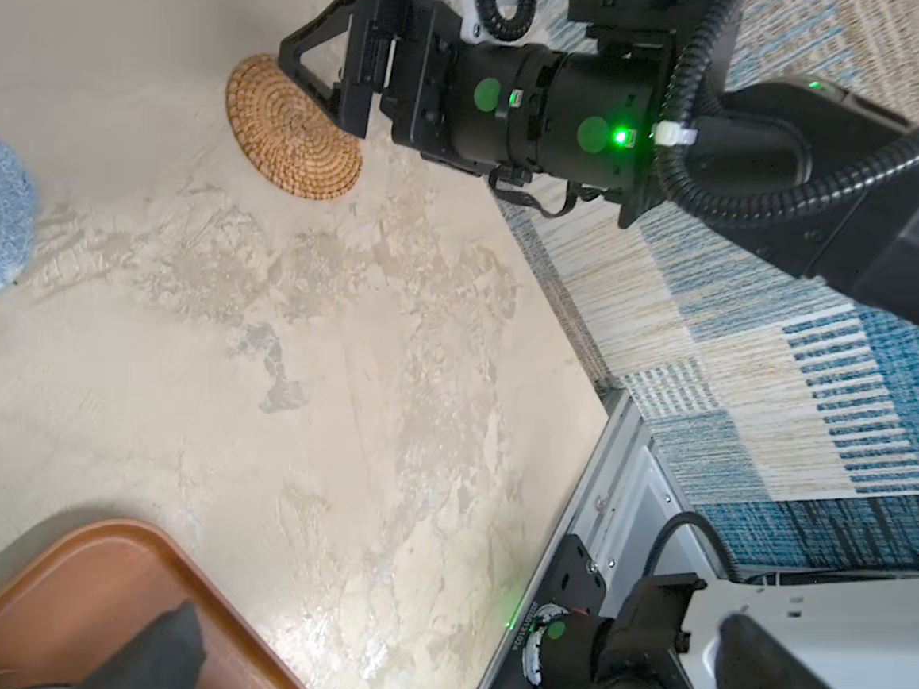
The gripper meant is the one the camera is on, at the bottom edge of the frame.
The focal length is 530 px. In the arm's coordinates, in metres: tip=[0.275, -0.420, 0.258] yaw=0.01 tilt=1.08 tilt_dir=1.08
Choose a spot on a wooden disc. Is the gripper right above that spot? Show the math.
Wooden disc: at (298, 148)
Where the gripper would land: (115, 617)
Error right in the picture ~ 0.051 m
Error up in the picture ~ 0.289 m
Picture right, in the arm's axes = (cos(yaw), sin(yaw)) = (cos(0.01), sin(0.01)) = (1.000, 0.010)
Picture up, in the arm's axes = (-sin(yaw), cos(yaw)) = (-0.010, 1.000)
Move = error right * picture right + error up * picture up = 0.051 * (1.000, 0.010) + 0.289 * (-0.010, 1.000) = (0.048, 0.290) m
Goal = tip + move = (0.275, -0.420) + (0.048, 0.290) = (0.323, -0.130) m
Length of the move = sqrt(0.048**2 + 0.290**2) = 0.294 m
Lined up (within 0.02 m)? 0.294 >= 0.02, so no
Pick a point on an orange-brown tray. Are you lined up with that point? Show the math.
Orange-brown tray: at (112, 575)
Where the gripper would land: (115, 617)
Error right in the picture ~ -0.006 m
Error up in the picture ~ 0.017 m
Picture right, in the arm's axes = (cos(yaw), sin(yaw)) = (cos(0.01), sin(0.01)) = (1.000, 0.010)
Picture up, in the arm's axes = (-sin(yaw), cos(yaw)) = (-0.010, 1.000)
Move = error right * picture right + error up * picture up = -0.006 * (1.000, 0.010) + 0.017 * (-0.010, 1.000) = (-0.006, 0.017) m
Goal = tip + move = (0.275, -0.420) + (-0.006, 0.017) = (0.269, -0.403) m
Length of the move = sqrt((-0.006)**2 + 0.017**2) = 0.018 m
Lined up (within 0.02 m)? 0.018 < 0.02, so yes
